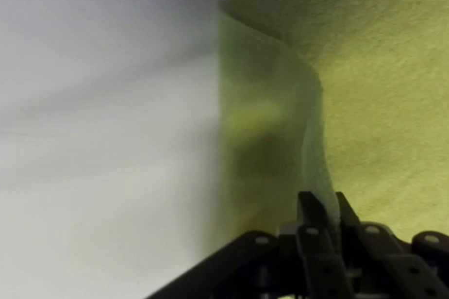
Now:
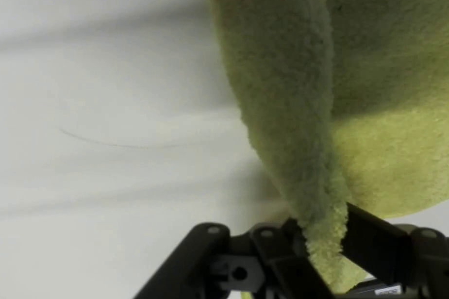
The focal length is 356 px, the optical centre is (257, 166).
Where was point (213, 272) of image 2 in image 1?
on the gripper
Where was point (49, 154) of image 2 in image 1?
out of view
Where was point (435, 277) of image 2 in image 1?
on the gripper
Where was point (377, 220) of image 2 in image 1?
on the gripper
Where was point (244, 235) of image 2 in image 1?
on the gripper
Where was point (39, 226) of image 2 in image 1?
out of view
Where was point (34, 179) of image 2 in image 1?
out of view
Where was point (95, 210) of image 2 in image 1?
out of view
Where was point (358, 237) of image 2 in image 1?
on the gripper
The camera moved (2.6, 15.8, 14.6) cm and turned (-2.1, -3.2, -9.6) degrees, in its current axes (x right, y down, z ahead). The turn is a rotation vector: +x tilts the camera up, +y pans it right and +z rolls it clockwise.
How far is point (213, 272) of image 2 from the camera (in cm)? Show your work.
In image 1: it moves with the camera, so can't triangulate
Estimated depth ≈ 10.3 cm
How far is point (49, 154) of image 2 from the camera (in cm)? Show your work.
In image 1: out of view, so can't triangulate
Estimated depth ≈ 19.7 cm
